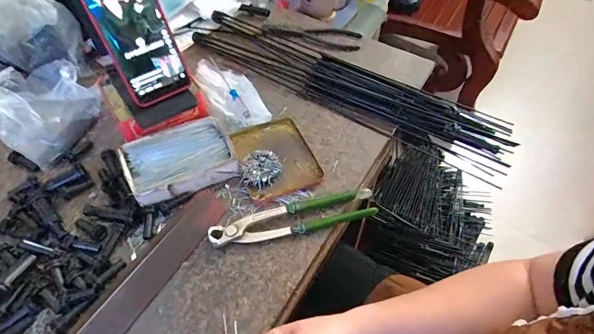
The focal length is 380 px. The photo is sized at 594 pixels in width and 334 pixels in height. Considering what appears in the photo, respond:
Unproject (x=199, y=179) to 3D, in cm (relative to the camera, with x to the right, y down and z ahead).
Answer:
(-12.1, 1.6, 47.2)

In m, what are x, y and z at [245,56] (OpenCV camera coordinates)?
(-0.088, -0.187, 0.642)

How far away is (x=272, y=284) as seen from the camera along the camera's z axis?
413mm

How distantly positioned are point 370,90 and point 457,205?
82.9cm

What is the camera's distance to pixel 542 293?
308 mm

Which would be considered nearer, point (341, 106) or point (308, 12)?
point (341, 106)

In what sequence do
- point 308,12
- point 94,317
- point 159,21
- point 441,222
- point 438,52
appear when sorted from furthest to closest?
point 438,52, point 441,222, point 308,12, point 159,21, point 94,317

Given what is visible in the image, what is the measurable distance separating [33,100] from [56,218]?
18.5 centimetres

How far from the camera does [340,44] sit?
66.5cm

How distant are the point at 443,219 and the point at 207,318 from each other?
1.004m

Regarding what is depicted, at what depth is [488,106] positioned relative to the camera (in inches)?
68.44

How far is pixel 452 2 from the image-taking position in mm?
1270

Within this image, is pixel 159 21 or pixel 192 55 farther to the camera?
pixel 192 55

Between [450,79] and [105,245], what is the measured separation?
150.5 centimetres

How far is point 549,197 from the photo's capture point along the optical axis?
5.753 feet

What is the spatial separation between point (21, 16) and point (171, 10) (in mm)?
222

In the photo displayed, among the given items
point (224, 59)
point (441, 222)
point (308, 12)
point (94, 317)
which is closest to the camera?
point (94, 317)

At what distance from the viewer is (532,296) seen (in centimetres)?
30.8

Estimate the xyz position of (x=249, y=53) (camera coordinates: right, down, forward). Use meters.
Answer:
(-0.081, -0.194, 0.645)

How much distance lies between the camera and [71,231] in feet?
1.448

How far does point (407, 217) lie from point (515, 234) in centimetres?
50.3

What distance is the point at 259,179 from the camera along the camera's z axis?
488mm
